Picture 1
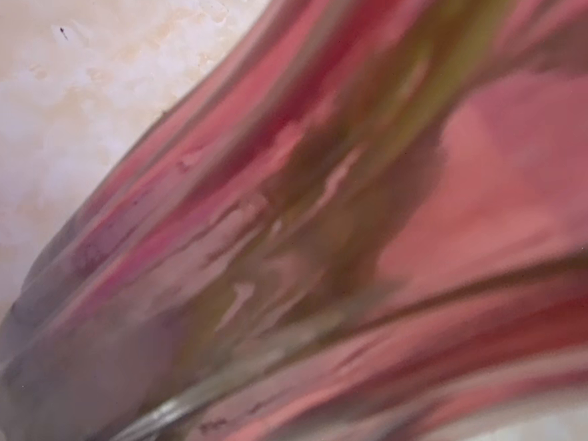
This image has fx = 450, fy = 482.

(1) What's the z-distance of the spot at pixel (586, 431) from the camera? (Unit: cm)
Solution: 33
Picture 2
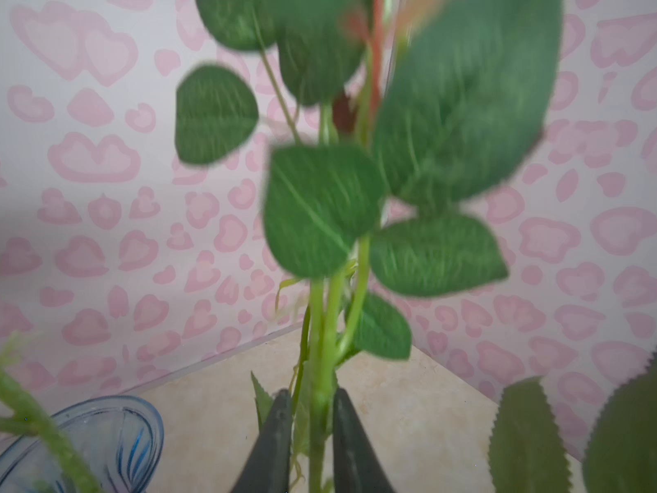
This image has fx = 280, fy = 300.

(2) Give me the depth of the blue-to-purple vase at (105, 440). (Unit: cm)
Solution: 19
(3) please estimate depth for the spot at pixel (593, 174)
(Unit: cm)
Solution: 47
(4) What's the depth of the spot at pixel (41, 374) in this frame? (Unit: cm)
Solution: 39
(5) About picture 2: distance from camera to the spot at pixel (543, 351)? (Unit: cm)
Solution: 56
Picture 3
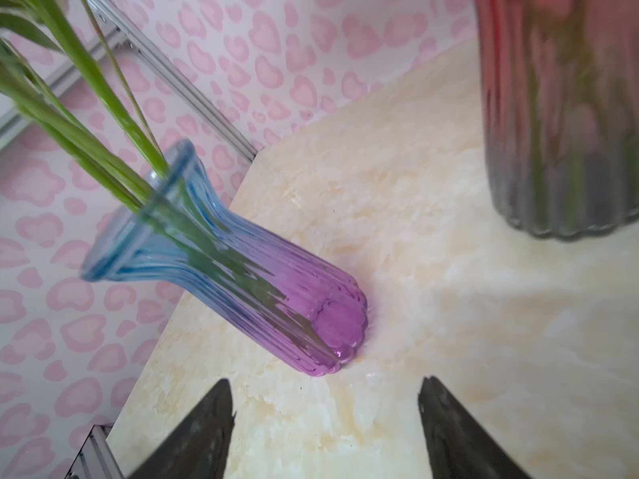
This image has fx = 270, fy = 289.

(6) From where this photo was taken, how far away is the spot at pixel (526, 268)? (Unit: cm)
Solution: 21
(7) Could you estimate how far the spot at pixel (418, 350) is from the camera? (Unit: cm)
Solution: 23
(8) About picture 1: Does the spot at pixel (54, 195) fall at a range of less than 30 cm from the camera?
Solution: Yes.
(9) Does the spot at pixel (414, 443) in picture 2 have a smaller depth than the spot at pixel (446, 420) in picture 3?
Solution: No.
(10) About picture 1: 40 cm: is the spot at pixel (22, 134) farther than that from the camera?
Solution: No.
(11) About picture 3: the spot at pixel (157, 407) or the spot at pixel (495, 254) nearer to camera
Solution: spot at pixel (495, 254)
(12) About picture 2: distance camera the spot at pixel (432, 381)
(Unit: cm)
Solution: 60
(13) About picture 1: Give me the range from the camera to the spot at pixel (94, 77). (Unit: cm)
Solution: 23
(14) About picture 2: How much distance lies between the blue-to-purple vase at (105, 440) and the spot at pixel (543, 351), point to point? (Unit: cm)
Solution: 68
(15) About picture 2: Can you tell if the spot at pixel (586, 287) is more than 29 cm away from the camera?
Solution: Yes.
